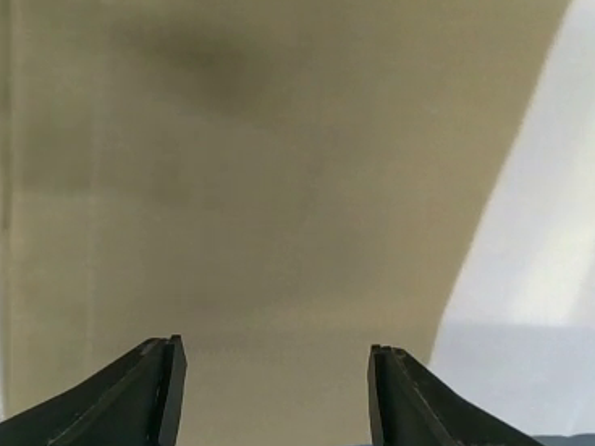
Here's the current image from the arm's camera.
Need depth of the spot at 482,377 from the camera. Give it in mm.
252 millimeters.
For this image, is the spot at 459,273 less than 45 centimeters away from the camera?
Yes.
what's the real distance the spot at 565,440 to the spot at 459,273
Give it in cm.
12.9 centimeters.
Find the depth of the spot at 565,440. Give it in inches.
11.4 inches.
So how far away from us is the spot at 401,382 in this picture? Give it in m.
0.116 meters.
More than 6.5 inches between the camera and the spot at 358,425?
Yes.
